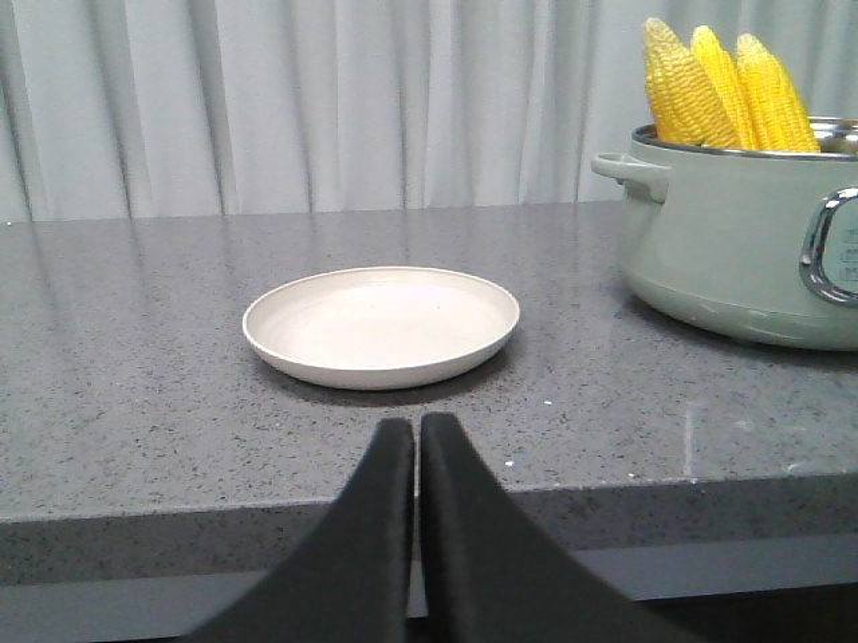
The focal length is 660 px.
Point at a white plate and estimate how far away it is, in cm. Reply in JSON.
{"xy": [392, 327], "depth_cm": 50.0}
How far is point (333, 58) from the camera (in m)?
0.865
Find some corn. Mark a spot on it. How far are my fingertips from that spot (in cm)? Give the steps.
Where the fingertips would meet: at (415, 459), depth ≈ 12.0 cm
Corn: at (779, 114), depth ≈ 54.7 cm
Ahead = object depth − fingertip depth = 54.7 − 12.0 = 42.7 cm
Right of the fingertips ≈ 29.8 cm
Down from the fingertips ≈ -17.7 cm
Distance = √(ahead² + right² + down²) = √(42.7² + 29.8² + (-17.7)²) = 55.0 cm
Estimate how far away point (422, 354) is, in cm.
45.5
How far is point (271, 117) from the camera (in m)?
0.875
